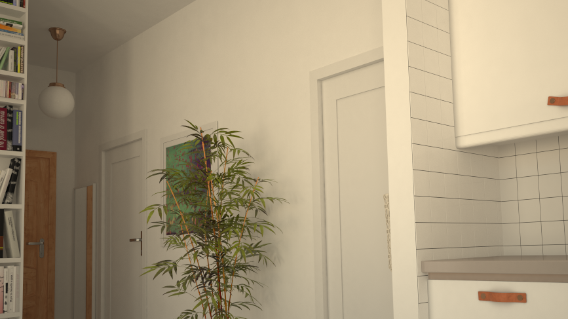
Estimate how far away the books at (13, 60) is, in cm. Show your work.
Endpoints: (13, 47), (12, 71)
Physical size ≈ 16.6 cm
Size in pixels = √((13 − 12)² + (71 − 47)²) = 24 px
Focal length ≈ 580 px
Distance = focal length × physical size ÷ size in pixels = 580 × 16.6 ÷ 24 = 401.2 cm
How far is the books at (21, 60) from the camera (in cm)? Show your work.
Endpoints: (21, 45), (21, 73)
Physical size ≈ 19.4 cm
Size in pixels = 73 − 45 = 28 px
Distance = focal length × physical size ÷ size in pixels = 580 × 19.4 ÷ 28 = 401.9 cm
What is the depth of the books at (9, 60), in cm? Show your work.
Endpoints: (13, 50), (8, 70)
Physical size ≈ 14.1 cm
Size in pixels = √((13 − 8)² + (70 − 50)²) = 21 px
Distance = focal length × physical size ÷ size in pixels = 580 × 14.1 ÷ 21 = 389.4 cm
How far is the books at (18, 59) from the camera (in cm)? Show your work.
Endpoints: (19, 45), (19, 73)
Physical size ≈ 19.1 cm
Size in pixels = 73 − 45 = 28 px
Distance = focal length × physical size ÷ size in pixels = 580 × 19.1 ÷ 28 = 395.6 cm
